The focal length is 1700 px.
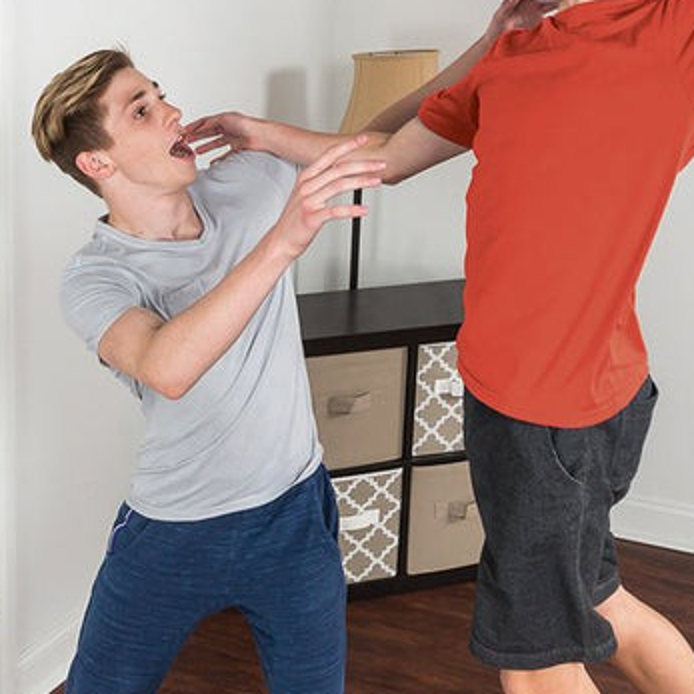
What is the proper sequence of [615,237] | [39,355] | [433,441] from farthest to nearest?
1. [433,441]
2. [39,355]
3. [615,237]

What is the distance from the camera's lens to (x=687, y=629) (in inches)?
175

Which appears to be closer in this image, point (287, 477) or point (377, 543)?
point (287, 477)

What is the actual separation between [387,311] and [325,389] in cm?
36

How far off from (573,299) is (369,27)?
108 inches

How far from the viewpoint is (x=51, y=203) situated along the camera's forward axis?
3.71m

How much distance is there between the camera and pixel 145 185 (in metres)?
2.71

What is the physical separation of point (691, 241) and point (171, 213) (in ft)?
7.76

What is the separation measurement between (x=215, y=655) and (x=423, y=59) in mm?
1645

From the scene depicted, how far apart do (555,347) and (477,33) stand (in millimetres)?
2604

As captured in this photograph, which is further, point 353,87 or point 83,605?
point 353,87

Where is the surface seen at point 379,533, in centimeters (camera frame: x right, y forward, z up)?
(8, 450, -49)

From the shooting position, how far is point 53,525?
12.9ft

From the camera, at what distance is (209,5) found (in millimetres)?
4283

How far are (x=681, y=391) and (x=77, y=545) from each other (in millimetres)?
1828

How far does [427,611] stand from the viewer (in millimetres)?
4500

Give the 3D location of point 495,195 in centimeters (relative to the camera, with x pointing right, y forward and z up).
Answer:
(21, 245, 22)

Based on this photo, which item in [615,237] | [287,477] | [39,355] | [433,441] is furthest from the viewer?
[433,441]

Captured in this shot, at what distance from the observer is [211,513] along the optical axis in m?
2.79

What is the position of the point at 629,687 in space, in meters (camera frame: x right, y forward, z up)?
(0.68, 4.11, -0.82)

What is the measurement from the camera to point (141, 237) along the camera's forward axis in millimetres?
2752

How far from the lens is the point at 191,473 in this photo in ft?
9.11

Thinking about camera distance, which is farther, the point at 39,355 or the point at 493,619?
the point at 39,355
